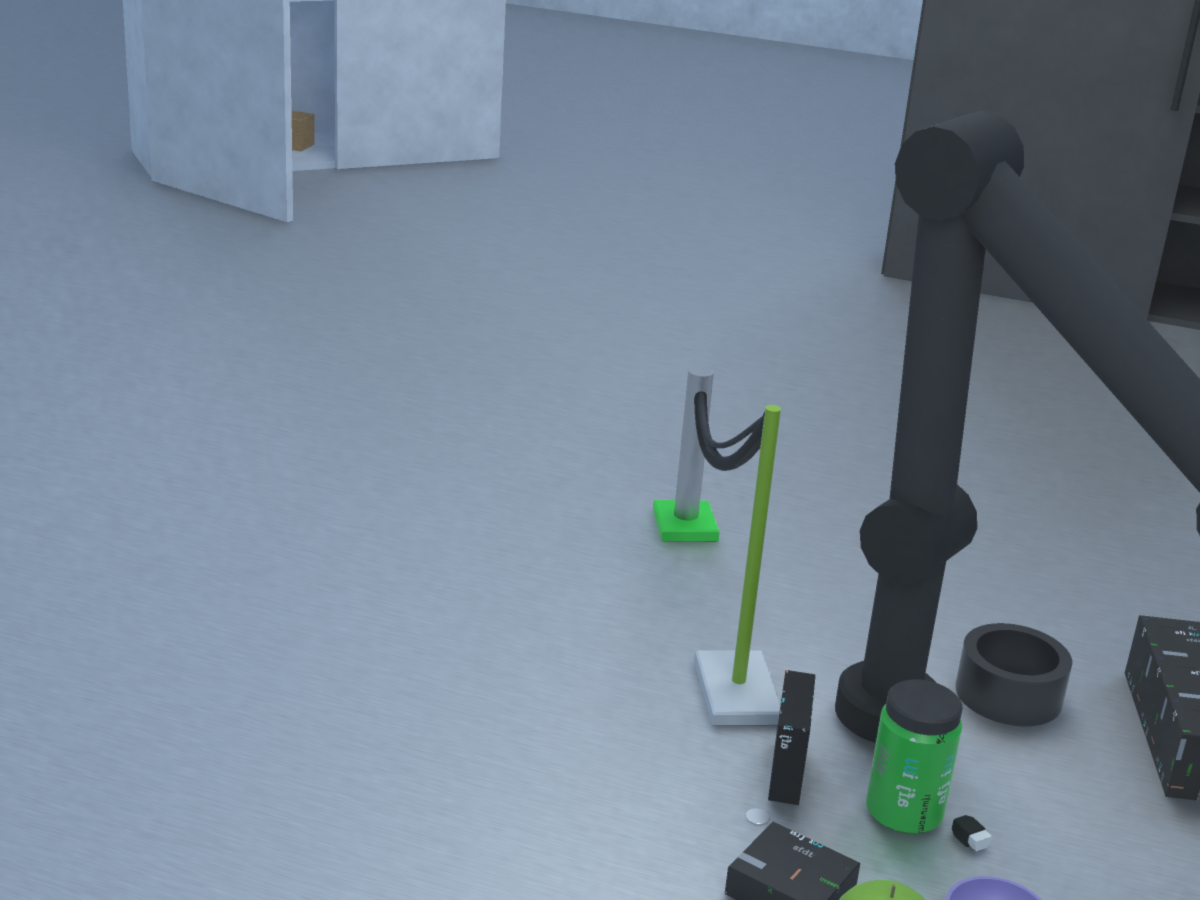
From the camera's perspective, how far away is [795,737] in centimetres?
133.0

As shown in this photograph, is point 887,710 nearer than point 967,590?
Yes

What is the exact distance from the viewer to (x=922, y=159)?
1.242 meters

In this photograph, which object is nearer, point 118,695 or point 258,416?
point 118,695

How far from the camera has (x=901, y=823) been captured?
1325 mm

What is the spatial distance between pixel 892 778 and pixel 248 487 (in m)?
0.819

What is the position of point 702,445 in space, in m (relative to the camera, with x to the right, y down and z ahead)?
(0.104, -0.005, 1.654)

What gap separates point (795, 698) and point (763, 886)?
186 mm

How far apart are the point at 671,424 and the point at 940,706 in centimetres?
77.4

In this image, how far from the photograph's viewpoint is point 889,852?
1313 millimetres

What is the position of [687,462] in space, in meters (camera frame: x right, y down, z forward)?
(0.093, 0.013, 1.732)

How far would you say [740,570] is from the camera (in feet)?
5.587

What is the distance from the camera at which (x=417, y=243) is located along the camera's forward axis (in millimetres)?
2550

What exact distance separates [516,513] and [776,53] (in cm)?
247.5

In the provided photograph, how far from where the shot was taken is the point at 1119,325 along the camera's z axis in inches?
47.28

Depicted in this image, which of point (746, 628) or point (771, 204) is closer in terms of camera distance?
point (746, 628)

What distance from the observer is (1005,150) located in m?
1.248
